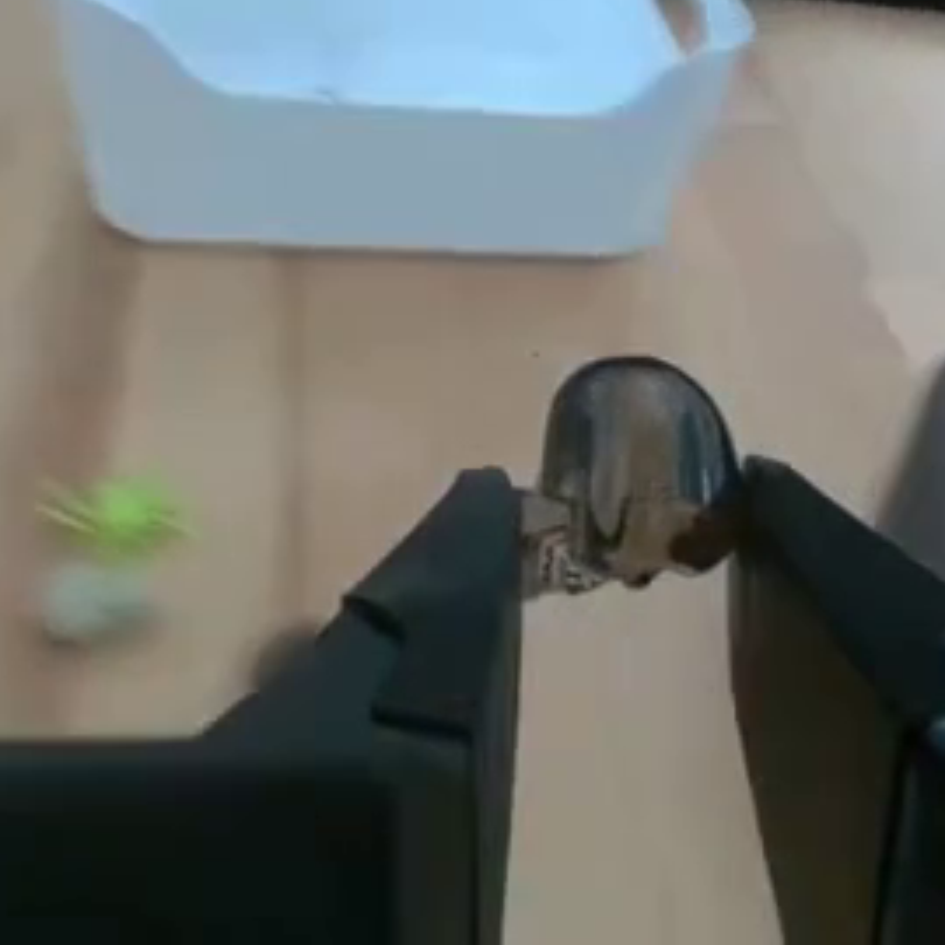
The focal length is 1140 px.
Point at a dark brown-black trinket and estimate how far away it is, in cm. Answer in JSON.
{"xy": [631, 463], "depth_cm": 10.1}
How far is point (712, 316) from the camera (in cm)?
36.0
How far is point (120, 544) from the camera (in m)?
0.26
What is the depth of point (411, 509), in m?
0.28
